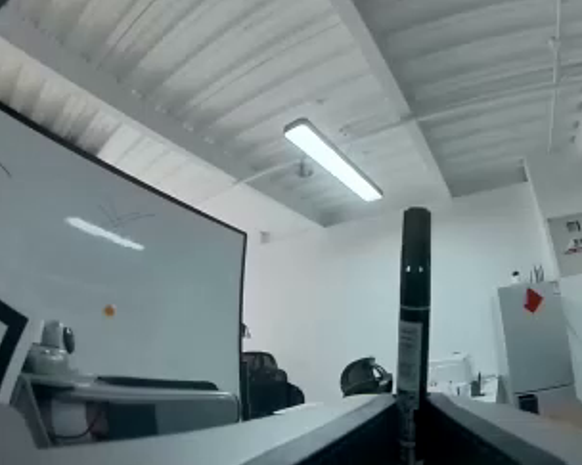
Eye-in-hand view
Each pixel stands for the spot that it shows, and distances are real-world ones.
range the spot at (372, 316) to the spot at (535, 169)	2.34 metres
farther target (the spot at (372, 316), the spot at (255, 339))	the spot at (255, 339)
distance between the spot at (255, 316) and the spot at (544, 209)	3.93 metres
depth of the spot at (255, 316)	4.29 metres
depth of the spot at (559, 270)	1.67 metres
